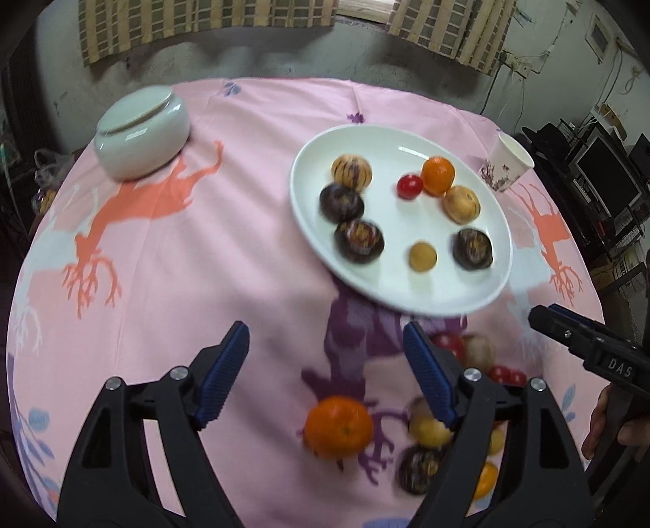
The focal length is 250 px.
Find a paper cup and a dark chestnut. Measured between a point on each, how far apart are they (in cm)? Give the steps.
Paper cup: pixel (508, 160), depth ≈ 25.9 cm
Dark chestnut: pixel (360, 241), depth ≈ 20.2 cm
Gap in the image plane ≈ 26.0 cm
Depth gap = 25.9 − 20.2 = 5.7 cm
Distance = √(gap in the image plane² + depth gap²) = √(26.0² + 5.7²) = 26.6 cm
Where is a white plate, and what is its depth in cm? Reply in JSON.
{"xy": [450, 290], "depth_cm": 21.5}
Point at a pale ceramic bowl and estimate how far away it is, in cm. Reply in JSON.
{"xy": [143, 130], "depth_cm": 19.6}
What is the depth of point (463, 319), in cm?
21.0
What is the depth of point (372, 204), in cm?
25.7
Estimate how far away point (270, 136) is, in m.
0.289
